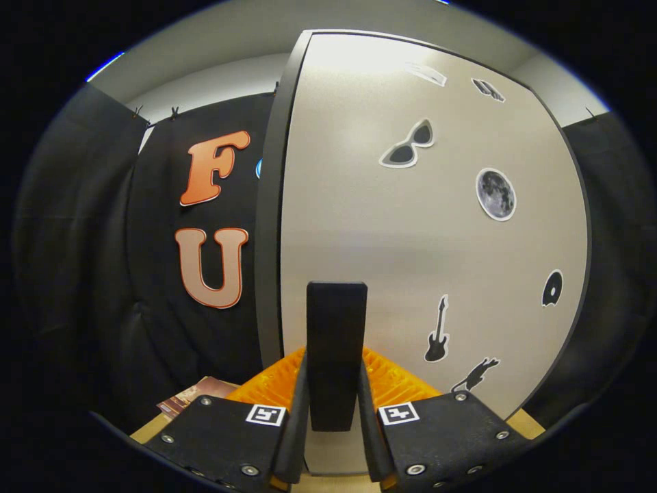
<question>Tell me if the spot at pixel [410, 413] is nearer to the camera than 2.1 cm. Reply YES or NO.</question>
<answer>NO.</answer>
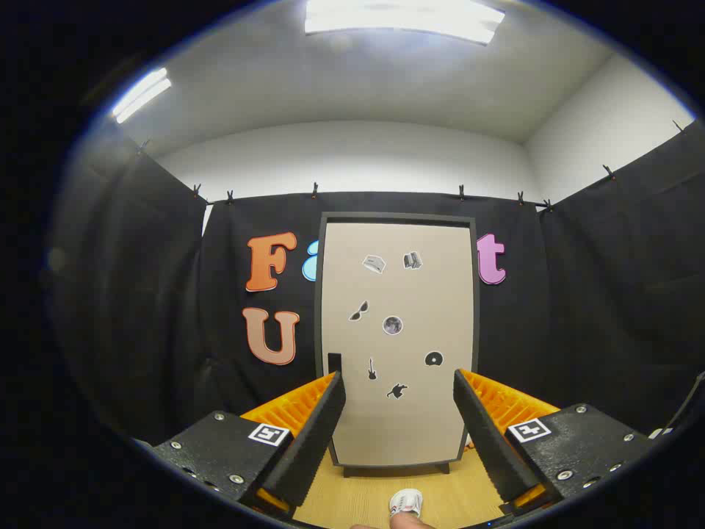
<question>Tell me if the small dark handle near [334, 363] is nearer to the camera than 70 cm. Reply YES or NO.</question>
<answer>YES.</answer>
